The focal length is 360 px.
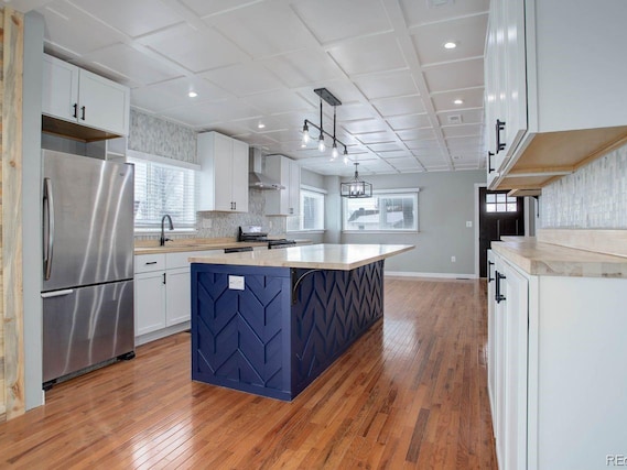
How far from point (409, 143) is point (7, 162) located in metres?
4.68

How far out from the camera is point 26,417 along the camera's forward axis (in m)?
2.13

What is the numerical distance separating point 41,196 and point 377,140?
4.06m

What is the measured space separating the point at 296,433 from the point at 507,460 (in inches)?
42.1

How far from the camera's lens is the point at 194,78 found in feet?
10.5

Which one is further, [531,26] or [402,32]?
[402,32]

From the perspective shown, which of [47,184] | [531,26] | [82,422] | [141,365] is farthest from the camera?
[141,365]

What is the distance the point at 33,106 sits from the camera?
2255 mm

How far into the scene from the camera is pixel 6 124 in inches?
83.5

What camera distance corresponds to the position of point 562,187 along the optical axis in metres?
2.17

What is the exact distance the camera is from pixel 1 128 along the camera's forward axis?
211 cm

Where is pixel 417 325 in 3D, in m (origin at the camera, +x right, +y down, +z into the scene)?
(1.18, 1.03, 4.04)

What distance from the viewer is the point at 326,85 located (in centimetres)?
330

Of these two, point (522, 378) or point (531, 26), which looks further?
point (531, 26)

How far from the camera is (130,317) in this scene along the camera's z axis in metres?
3.10

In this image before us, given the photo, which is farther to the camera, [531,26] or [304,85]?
[304,85]

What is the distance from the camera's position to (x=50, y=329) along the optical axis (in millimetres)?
2536

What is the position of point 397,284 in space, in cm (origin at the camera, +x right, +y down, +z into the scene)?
(164, 97, 696)

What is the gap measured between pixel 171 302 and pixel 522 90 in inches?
141

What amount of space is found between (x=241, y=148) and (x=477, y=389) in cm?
428

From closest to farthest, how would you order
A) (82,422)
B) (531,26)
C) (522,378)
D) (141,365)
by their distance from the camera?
(522,378)
(531,26)
(82,422)
(141,365)

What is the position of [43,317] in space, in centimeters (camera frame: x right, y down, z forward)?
(-182, 56, 249)

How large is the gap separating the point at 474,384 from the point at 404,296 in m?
3.32
